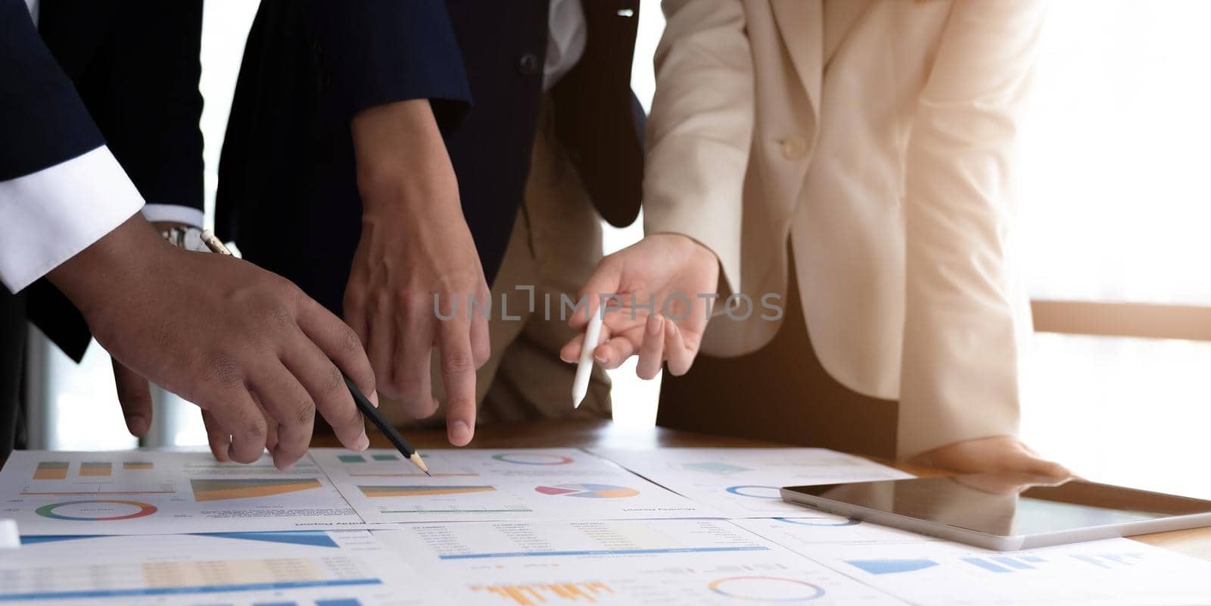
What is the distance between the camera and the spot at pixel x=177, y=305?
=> 88.1 cm
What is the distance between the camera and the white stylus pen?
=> 107.8 cm
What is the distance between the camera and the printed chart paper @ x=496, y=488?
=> 98.6 cm
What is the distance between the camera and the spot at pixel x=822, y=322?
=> 133.1 cm
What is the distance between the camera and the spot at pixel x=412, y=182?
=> 103.4 cm
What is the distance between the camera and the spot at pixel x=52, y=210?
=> 86.8 cm
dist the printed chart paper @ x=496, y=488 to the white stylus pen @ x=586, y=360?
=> 13.4 cm
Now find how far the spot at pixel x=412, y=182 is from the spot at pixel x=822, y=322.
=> 44.7 cm
